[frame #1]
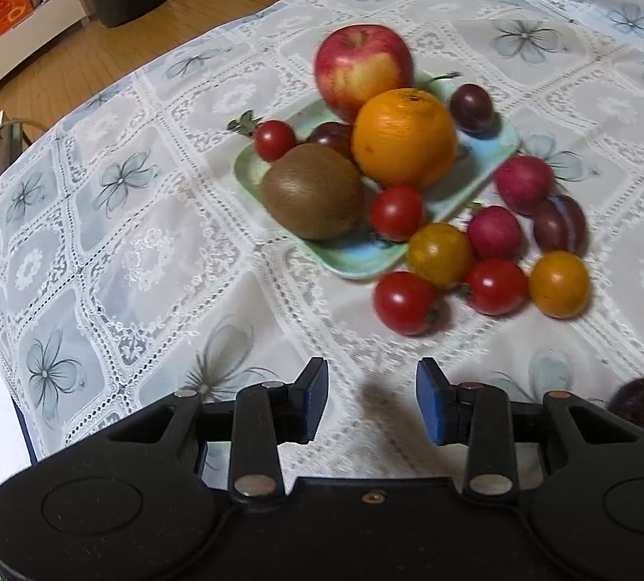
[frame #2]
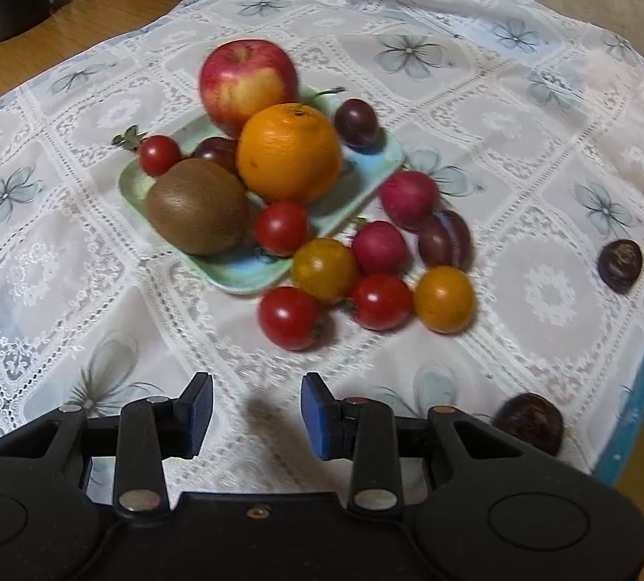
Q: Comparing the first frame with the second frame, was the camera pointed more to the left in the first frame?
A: yes
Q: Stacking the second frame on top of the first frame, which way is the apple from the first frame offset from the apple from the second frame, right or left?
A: right
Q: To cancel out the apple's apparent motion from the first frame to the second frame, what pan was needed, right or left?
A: left
